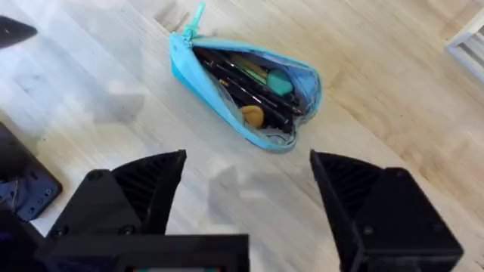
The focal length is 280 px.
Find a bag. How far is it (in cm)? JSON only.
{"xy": [269, 138], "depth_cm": 35.7}
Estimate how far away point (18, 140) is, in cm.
43.8
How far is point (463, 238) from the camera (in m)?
0.396
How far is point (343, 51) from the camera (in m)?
0.437
